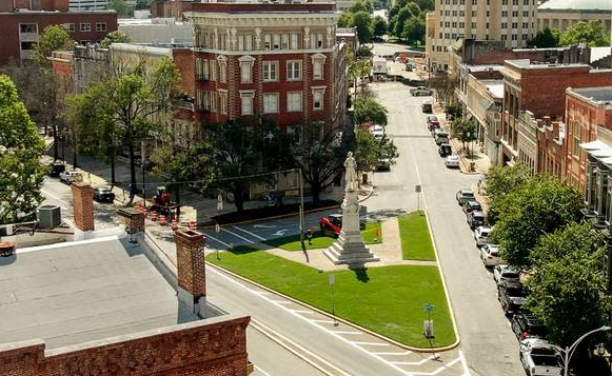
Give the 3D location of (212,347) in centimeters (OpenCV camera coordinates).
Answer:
(-236, 407, 2383)

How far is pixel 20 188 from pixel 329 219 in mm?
23536

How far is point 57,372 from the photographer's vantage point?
22.1m

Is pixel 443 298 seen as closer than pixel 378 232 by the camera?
Yes

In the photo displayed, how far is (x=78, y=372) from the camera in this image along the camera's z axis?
2236cm

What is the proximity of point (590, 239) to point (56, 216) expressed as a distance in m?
26.0

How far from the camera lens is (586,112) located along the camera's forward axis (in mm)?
56089

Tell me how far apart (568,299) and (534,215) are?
10050mm

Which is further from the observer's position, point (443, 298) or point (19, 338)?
point (443, 298)

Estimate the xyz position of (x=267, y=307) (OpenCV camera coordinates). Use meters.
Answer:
(-2.32, 7.32, 56.74)

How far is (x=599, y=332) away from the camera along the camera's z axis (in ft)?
139

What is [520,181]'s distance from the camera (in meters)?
60.6

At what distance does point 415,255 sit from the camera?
66861 mm

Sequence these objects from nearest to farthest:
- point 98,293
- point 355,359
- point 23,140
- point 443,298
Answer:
1. point 98,293
2. point 355,359
3. point 443,298
4. point 23,140

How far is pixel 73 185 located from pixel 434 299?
30.1m

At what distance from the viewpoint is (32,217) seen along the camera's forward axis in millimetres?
61611

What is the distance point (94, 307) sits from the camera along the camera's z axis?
83.4 feet

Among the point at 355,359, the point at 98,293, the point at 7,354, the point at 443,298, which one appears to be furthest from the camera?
the point at 443,298

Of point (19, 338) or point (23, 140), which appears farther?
point (23, 140)

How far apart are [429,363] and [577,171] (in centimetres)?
1988

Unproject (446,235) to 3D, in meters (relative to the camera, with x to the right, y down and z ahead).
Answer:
(11.29, 3.84, 72.55)

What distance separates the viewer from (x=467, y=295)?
57848 mm

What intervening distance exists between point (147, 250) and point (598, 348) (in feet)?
82.5
